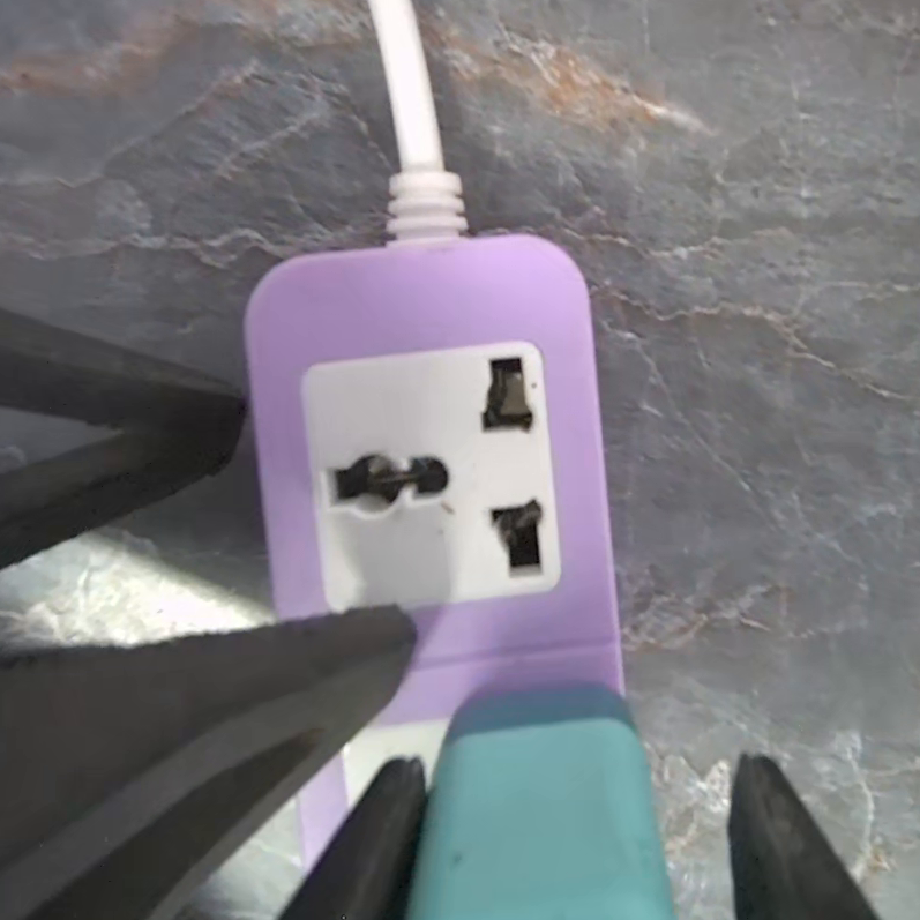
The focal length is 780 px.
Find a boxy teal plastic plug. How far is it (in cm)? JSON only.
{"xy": [544, 890], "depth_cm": 7.1}
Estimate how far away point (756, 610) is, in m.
0.145
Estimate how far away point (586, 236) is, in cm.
14.1
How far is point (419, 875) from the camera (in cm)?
7.7
